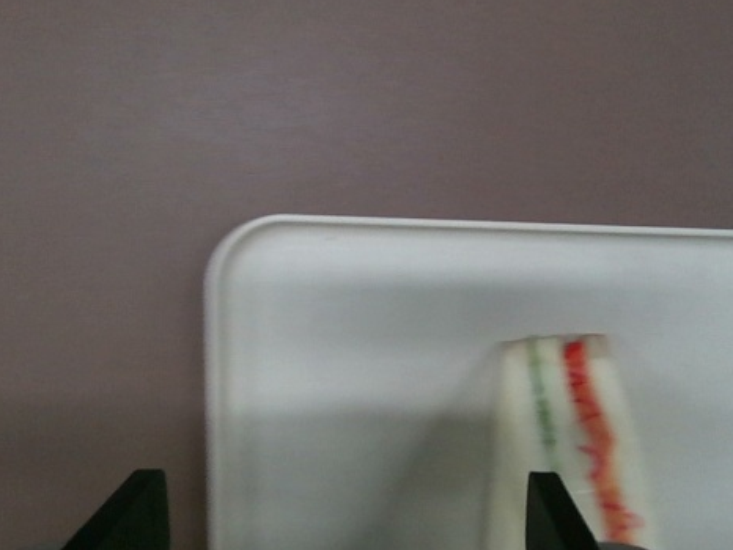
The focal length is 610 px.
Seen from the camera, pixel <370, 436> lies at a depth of 29.3 cm.
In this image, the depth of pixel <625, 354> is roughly 28.9 cm.
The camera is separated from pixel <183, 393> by 29.3 cm.
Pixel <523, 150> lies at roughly 27.9 cm from the camera.
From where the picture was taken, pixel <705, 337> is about 28.8 cm away.
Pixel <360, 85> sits 27.6 cm from the camera.
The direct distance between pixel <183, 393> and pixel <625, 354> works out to 21.3 cm.
